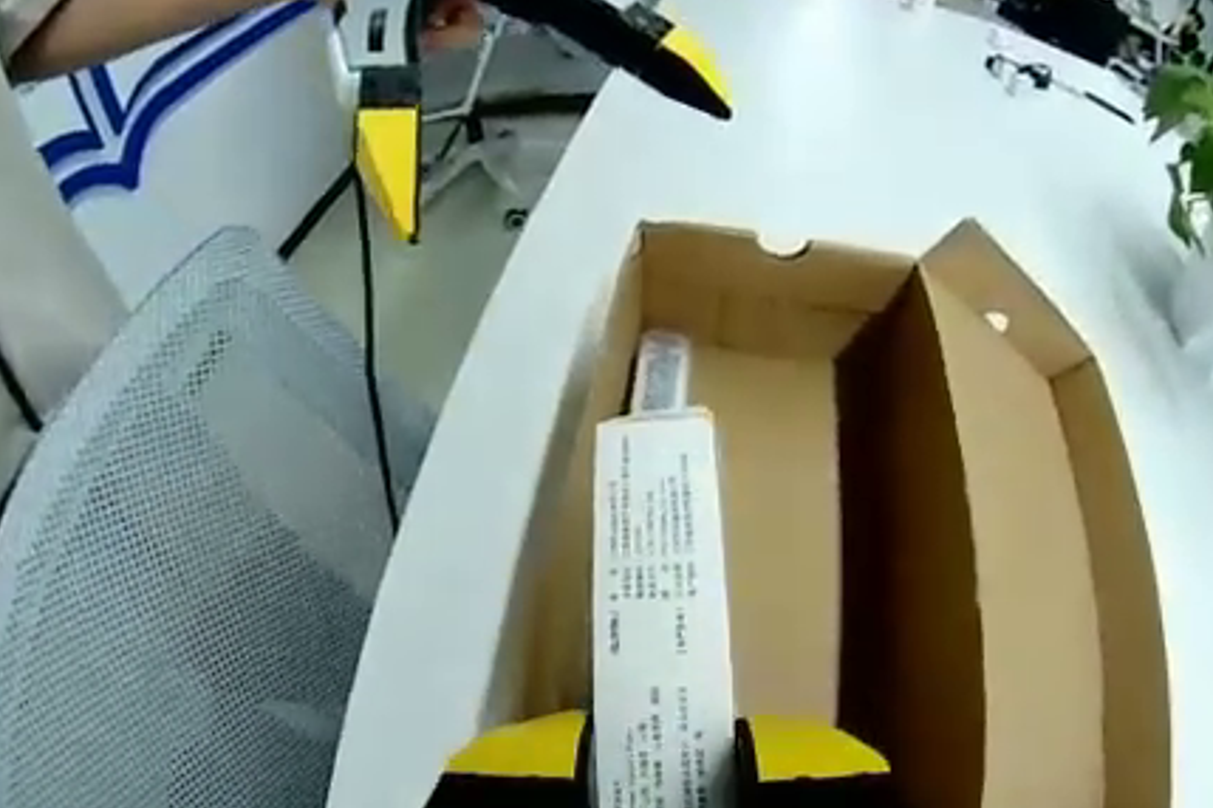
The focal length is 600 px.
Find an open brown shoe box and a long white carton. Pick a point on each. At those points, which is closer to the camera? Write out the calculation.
Open brown shoe box: pixel (1039, 552), depth ~ 24.0 cm
Long white carton: pixel (663, 665), depth ~ 11.0 cm
Comparison: 11.0 < 24.0
Closer to the camera: long white carton
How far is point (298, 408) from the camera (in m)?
0.254
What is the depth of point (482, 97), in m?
1.306
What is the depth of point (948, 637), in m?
0.202
